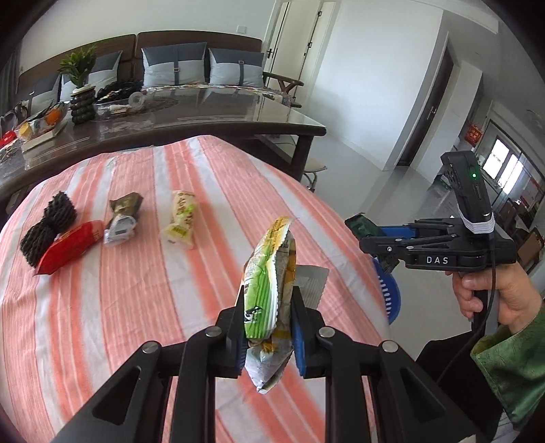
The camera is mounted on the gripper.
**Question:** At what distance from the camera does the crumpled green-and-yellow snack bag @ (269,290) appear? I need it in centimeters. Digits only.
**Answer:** 9.2

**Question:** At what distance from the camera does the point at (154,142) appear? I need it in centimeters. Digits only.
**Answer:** 41.9

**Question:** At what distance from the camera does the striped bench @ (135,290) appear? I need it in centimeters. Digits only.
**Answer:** 17.6

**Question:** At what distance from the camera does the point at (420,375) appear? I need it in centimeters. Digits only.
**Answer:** 4.2

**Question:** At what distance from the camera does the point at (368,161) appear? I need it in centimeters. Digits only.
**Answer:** 217.1

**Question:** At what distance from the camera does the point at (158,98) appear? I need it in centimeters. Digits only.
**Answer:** 67.5

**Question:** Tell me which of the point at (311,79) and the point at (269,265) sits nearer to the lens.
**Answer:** point at (269,265)

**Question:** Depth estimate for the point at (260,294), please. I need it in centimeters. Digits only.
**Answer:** 9.1

